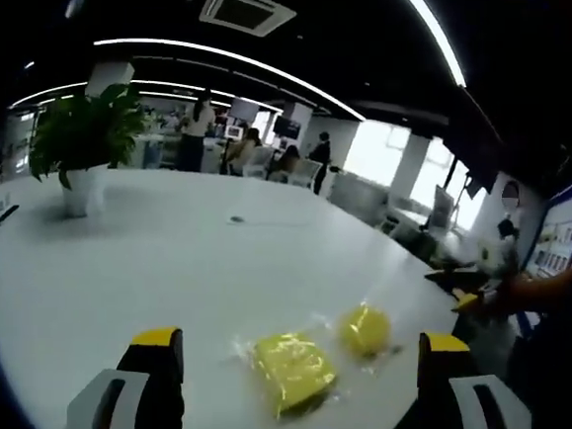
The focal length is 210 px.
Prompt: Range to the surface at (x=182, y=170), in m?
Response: 2.481 m.

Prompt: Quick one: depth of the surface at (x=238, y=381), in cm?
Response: 17.8 cm.

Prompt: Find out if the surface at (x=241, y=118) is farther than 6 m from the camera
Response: No.

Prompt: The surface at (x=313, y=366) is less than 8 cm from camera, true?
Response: No.

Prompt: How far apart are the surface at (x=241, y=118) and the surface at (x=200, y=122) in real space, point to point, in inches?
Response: 35.9 in.

